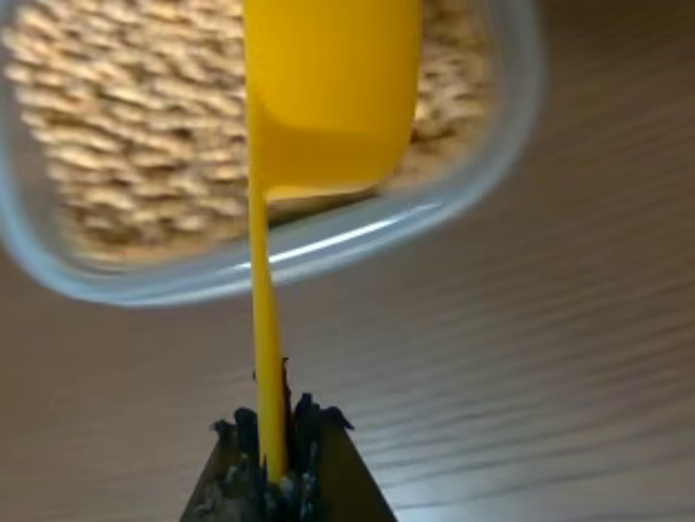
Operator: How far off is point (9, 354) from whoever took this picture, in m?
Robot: approximately 0.295 meters
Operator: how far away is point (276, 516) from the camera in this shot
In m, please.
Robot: approximately 0.075 meters
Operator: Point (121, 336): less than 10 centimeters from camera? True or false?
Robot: false
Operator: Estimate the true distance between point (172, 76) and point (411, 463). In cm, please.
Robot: approximately 15.5 centimeters
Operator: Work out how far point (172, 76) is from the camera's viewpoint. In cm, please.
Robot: approximately 21.8 centimeters
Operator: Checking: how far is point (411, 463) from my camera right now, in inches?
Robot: approximately 10.3 inches
